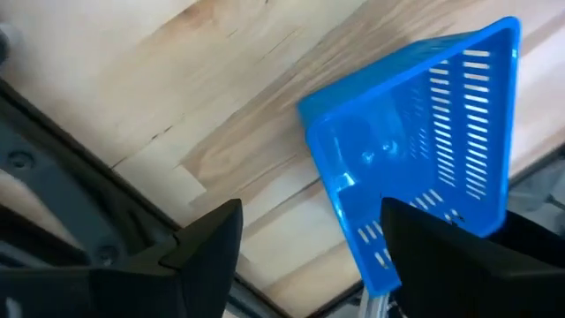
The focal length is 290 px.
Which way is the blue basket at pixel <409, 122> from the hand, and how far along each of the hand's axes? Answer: Roughly 8.4 cm right, 0.9 cm up and 11.9 cm forward.
